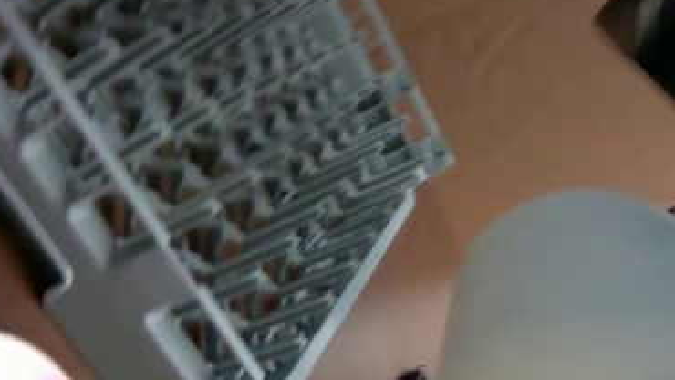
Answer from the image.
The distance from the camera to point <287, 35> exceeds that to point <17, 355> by 390 mm.
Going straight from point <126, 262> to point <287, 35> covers 417 mm.
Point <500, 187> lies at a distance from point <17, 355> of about 743 mm.
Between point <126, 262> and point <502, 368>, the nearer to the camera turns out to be point <502, 368>.
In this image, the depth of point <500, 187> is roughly 915 mm.
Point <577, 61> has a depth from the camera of 798 mm.
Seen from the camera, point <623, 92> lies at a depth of 793 mm.
